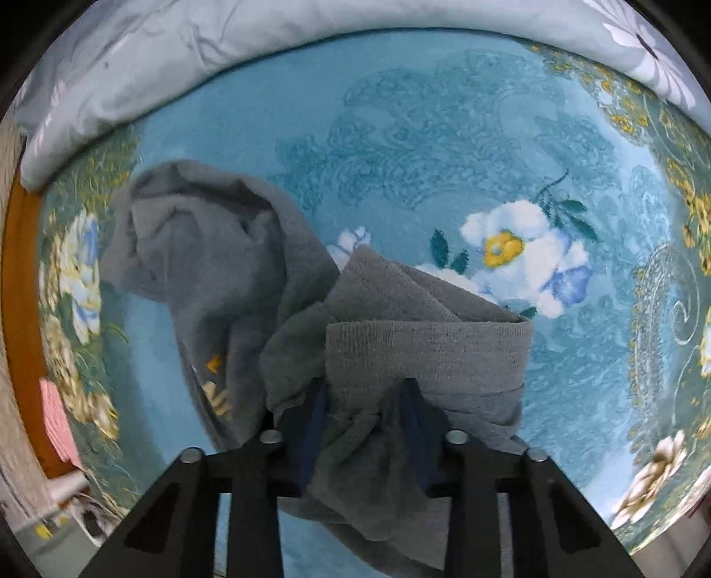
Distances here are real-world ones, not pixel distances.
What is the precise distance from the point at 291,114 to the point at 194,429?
0.333m

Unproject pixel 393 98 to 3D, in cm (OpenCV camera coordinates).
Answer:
(3.1, -17.0, 16.8)

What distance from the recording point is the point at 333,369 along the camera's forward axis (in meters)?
0.114

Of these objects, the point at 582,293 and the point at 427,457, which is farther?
the point at 582,293

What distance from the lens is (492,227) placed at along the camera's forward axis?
0.168 metres

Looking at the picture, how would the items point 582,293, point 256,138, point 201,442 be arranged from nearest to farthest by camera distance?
point 582,293
point 256,138
point 201,442

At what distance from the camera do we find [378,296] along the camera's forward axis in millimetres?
119

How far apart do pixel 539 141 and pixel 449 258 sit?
5.13 inches

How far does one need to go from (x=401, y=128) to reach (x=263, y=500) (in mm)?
227

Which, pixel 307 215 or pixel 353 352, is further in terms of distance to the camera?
pixel 307 215

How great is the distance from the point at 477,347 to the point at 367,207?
12.7cm

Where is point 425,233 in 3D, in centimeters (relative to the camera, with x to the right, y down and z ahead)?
(4.9, -5.4, 17.9)

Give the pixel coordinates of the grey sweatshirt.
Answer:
(213,276)

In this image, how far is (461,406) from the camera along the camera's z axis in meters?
0.111

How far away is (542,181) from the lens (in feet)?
0.500

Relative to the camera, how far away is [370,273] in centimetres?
11.9

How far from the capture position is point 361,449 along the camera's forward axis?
0.111 m

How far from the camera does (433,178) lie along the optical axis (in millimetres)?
172
